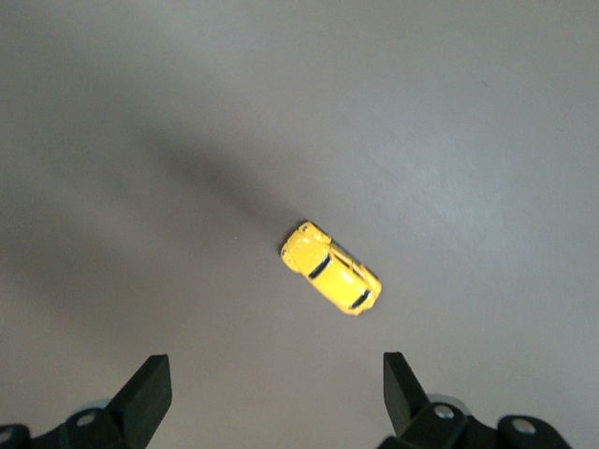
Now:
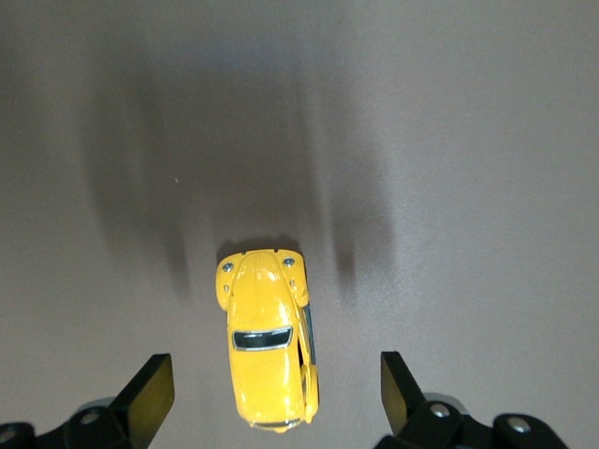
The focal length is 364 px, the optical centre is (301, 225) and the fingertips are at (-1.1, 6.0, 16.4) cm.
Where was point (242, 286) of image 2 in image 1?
[297, 255]
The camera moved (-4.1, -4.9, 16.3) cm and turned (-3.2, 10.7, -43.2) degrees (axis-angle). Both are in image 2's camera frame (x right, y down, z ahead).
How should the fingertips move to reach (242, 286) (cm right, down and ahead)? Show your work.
Match in image 1: (297, 255)
Lens distortion: small
Corrected for the turn = (297, 255) rotated by (3.2, -10.7, 43.2) degrees = (222, 201)
Shift in y = 201 − 286 = -85 px
Pixels from centre = 201 − 225 = -24 px
Depth = (focal length × move down − pixels from centre × move ahead) ÷ shift = (364 × (-4.9) − (-24) × 16.3) ÷ (-85) = (-1783.6 − (-391.2)) ÷ (-85) = -1392.4 ÷ (-85) = 16.4 cm
Right of the camera = (x − centre x) × depth ÷ focal length = (242 − 301) × 16.4 ÷ 364 = -2.7 cm
Down from the camera = (y − centre y) × depth ÷ focal length = (286 − 225) × 16.4 ÷ 364 = 2.7 cm
From the fingertips = (right, down, depth) − fingertips = (-2.7, 2.7, 16.4) − (-1.1, 6.0, 16.4) = (-1.6, -3.3, 0.0) cm
Between the fingers? no
